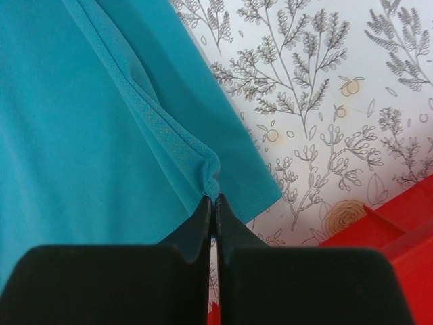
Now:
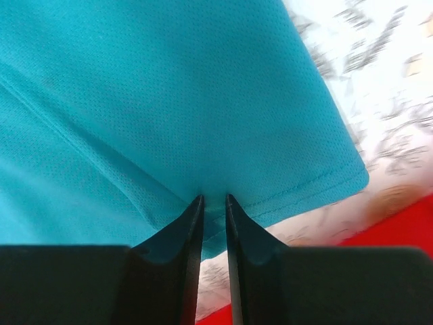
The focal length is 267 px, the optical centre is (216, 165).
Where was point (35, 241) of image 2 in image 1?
[81, 206]
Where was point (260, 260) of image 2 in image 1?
on the gripper
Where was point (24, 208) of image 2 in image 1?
[84, 177]
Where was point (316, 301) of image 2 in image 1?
on the gripper
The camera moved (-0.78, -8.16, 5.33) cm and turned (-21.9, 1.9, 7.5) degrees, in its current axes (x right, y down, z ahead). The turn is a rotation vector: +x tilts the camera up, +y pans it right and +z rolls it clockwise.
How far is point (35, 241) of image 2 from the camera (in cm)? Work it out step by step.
Match in image 1: (81, 206)
Lens distortion: small
Corrected for the turn = (81, 206) rotated by (21.9, -1.9, -7.5) degrees = (69, 121)
Parallax in y = 121 - 241 = -120 px
Pixels from centre = 121 - 165 = -44 px
Depth = (focal length × move down - pixels from centre × move ahead) / parallax = (267 × (-8.16) - (-44) × 5.33) / (-120) = (-2178.72 - (-234.52)) / (-120) = -1944.2 / (-120) = 16.2 cm
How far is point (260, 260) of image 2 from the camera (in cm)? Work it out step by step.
Match in image 1: it moves with the camera, so can't triangulate
Depth by eye ≈ 4.0 cm
